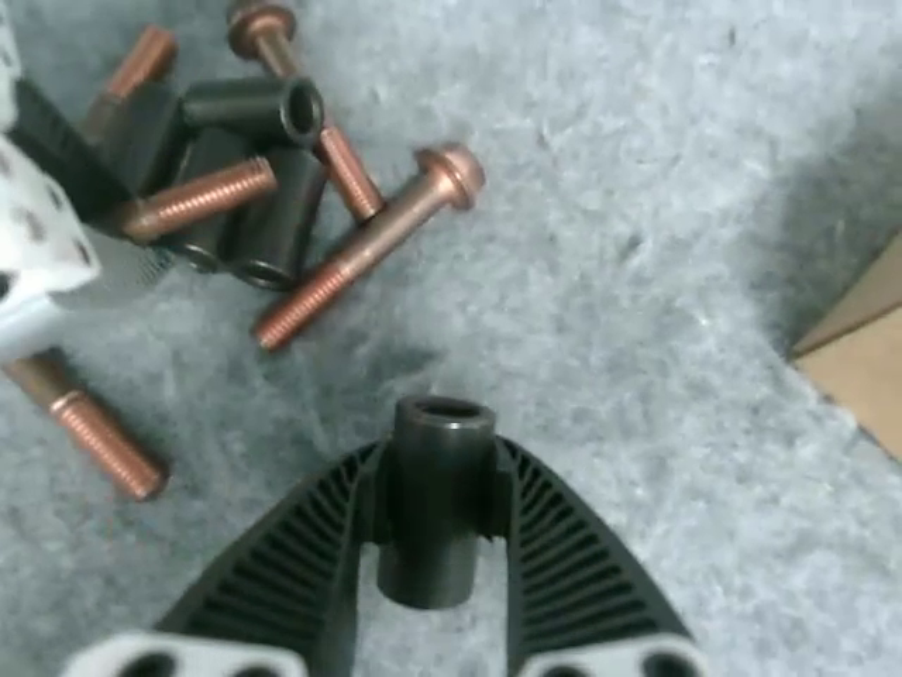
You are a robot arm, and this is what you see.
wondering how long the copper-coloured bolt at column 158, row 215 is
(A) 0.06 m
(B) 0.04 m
B
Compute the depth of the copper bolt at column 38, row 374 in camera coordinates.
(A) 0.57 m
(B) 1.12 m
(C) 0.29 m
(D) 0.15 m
D
